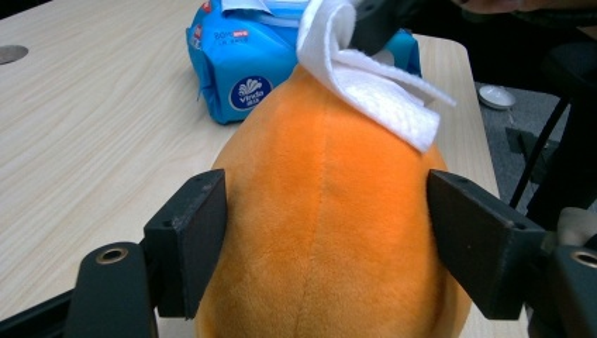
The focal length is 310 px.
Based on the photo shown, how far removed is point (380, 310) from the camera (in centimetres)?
6.8

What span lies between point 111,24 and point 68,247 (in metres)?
0.343

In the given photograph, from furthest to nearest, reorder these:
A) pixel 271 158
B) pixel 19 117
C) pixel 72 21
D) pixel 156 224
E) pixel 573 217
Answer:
pixel 72 21 → pixel 573 217 → pixel 19 117 → pixel 271 158 → pixel 156 224

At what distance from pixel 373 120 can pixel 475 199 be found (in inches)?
1.55

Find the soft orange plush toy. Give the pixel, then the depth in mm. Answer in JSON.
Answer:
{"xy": [331, 233], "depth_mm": 77}

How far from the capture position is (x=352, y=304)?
6.9cm

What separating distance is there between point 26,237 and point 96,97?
0.503ft

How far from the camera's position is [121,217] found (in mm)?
203

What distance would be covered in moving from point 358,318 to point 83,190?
0.224m

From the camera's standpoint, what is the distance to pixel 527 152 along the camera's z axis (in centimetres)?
125.4

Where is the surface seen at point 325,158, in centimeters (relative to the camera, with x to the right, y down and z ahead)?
(0.8, -0.3, 8.5)

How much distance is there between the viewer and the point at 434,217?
8.6 cm

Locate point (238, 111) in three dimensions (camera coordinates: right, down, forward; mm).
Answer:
(-51, -48, 259)

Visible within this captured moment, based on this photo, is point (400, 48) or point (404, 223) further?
point (400, 48)

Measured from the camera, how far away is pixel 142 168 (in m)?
0.233

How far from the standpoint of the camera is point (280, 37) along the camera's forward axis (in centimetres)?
24.5

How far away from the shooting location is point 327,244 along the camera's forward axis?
0.076m

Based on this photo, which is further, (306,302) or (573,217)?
(573,217)
